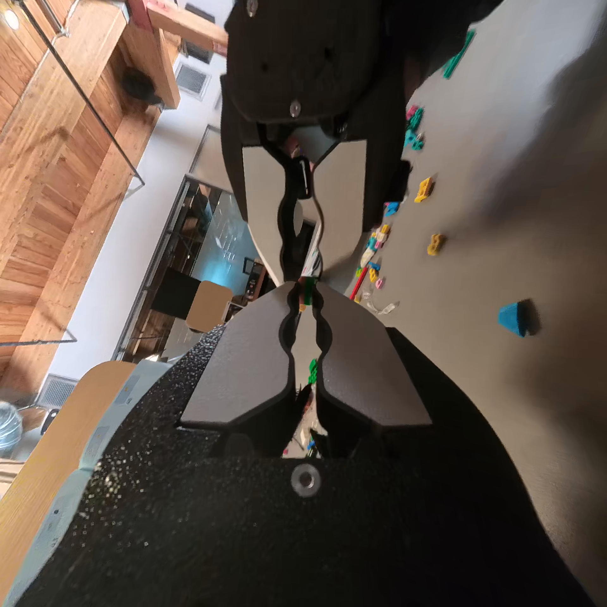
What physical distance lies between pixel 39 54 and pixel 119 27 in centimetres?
86.6

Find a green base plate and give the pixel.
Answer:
(308,291)

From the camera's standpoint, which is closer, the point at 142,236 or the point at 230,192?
the point at 142,236

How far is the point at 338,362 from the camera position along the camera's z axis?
8.1 cm

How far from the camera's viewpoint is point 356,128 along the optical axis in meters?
0.113

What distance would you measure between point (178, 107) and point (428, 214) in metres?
5.335

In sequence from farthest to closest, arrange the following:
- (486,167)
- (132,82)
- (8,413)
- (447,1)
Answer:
(132,82), (8,413), (486,167), (447,1)

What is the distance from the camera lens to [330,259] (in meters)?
0.142

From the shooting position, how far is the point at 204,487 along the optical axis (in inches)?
1.90

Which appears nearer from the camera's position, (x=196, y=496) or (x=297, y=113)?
(x=196, y=496)

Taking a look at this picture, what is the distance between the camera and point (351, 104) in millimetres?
108

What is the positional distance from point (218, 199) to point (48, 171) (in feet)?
6.695

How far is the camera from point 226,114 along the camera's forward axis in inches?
5.23

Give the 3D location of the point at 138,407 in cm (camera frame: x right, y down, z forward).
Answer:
(-4.3, 2.7, 6.7)

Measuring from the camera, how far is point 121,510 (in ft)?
0.158

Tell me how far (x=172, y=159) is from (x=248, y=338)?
4895 mm

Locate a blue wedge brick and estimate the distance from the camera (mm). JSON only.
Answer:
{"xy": [512, 318], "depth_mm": 106}

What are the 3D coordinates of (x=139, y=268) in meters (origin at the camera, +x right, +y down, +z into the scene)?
(-2.374, -0.511, 3.695)

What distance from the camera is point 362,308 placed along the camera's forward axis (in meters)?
0.105
